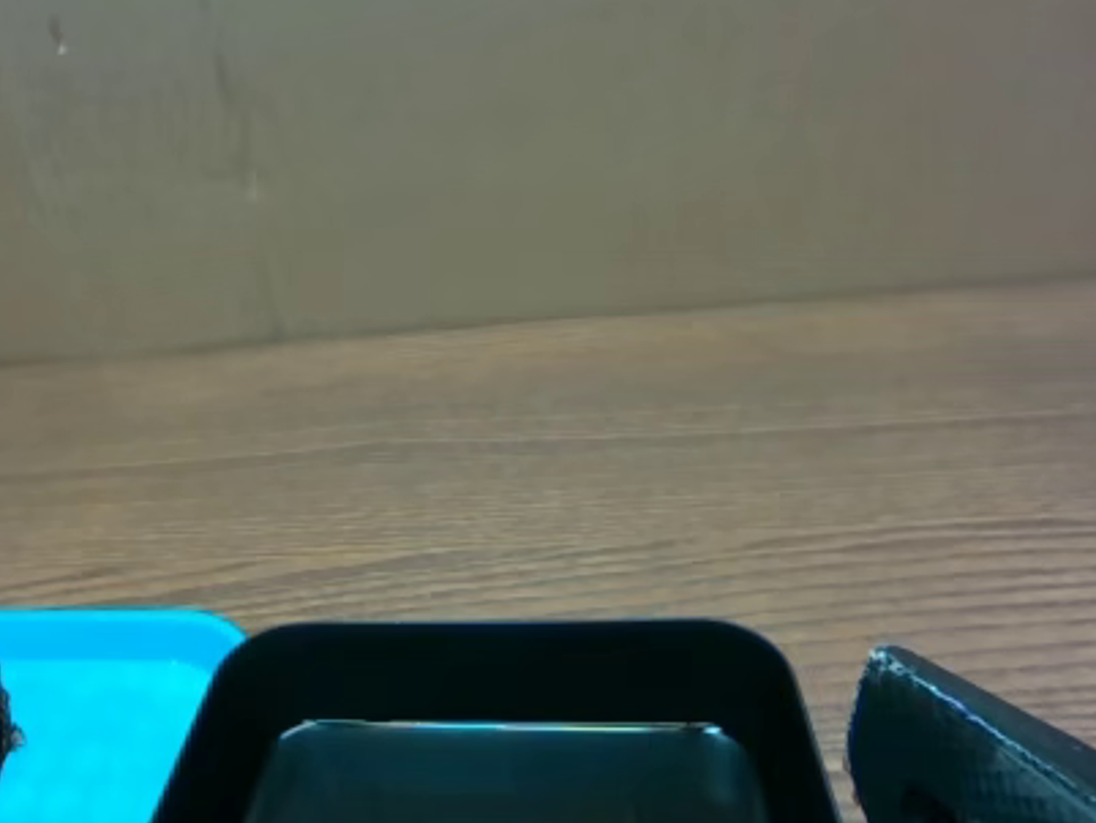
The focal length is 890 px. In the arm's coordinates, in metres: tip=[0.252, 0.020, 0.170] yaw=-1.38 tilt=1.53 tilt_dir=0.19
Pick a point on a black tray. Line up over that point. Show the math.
Black tray: at (497, 658)
Where the gripper would land: below the image
Gap right in the image ~ 0.006 m
Gap up in the image ~ 0.158 m
Image right, in the arm's axes = (cos(yaw), sin(yaw)) = (cos(-1.38), sin(-1.38)) = (0.190, -0.982)
Image up, in the arm's axes = (-sin(yaw), cos(yaw)) = (0.982, 0.190)
Move = gap right * image right + gap up * image up = 0.006 * (0.190, -0.982) + 0.158 * (0.982, 0.190) = (0.156, 0.024) m
New position = tip + move = (0.252, 0.020) + (0.156, 0.024) = (0.408, 0.044) m
Length of the move = sqrt(0.156**2 + 0.024**2) = 0.158 m
Lined up to begin with (within 0.02 m)? 0.158 >= 0.02, so no
